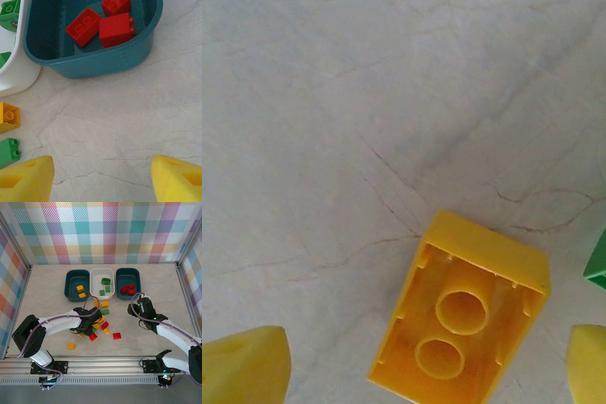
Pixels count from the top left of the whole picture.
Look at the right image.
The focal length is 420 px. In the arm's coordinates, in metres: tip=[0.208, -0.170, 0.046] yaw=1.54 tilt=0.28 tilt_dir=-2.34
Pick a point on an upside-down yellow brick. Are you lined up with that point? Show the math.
Upside-down yellow brick: pixel (459, 332)
Going straight down, the gripper lands at: (436, 319)
Offset right in the image ≈ 0.006 m
Offset up in the image ≈ -0.002 m
Image right, in the arm's axes = (cos(yaw), sin(yaw)) = (cos(1.54), sin(1.54)) = (0.031, 1.000)
Image up, in the arm's axes = (-sin(yaw), cos(yaw)) = (-1.000, 0.031)
Move = offset right × image right + offset up × image up = 0.006 × (0.031, 1.000) + (-0.002) × (-1.000, 0.031) = (0.002, 0.006) m
Goal = tip + move = (0.208, -0.170) + (0.002, 0.006) = (0.210, -0.164) m
Length of the move = √(0.002² + 0.006²) = 0.006 m
Lined up (within 0.02 m)? 0.006 < 0.02, so yes
